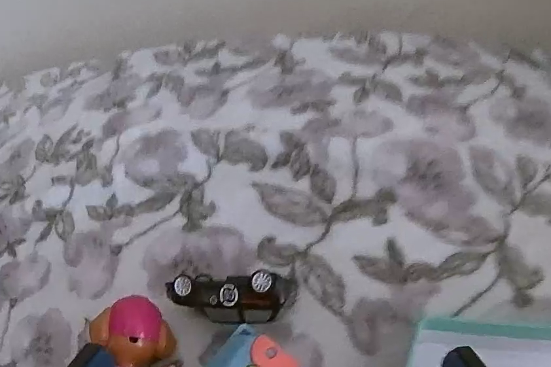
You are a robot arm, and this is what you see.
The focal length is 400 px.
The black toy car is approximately 25 mm in width.
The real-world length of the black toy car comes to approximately 69 mm.
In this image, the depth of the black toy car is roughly 206 mm.
